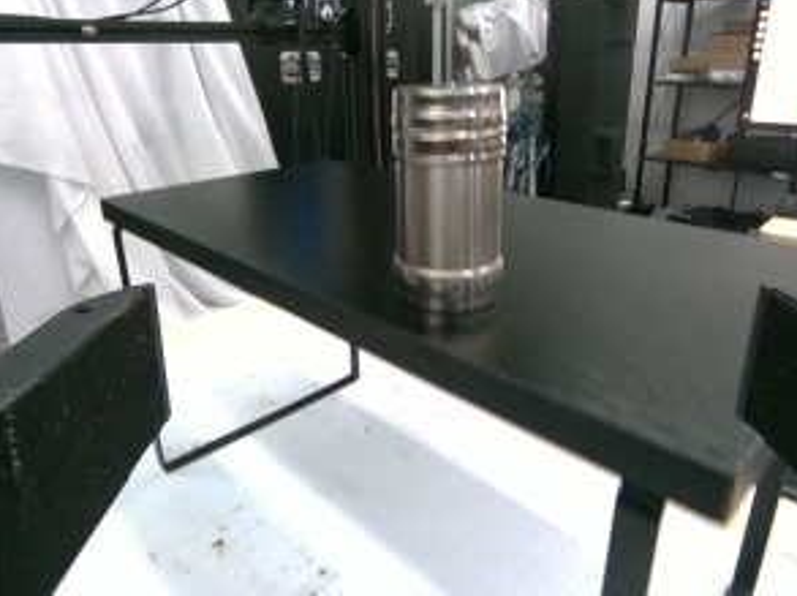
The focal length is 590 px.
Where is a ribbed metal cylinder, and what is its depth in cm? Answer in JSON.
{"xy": [447, 197], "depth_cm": 20.3}
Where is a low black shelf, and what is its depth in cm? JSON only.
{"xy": [637, 311], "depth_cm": 21.7}
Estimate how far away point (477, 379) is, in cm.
18.2
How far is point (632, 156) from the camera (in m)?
3.219
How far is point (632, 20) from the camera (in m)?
2.266
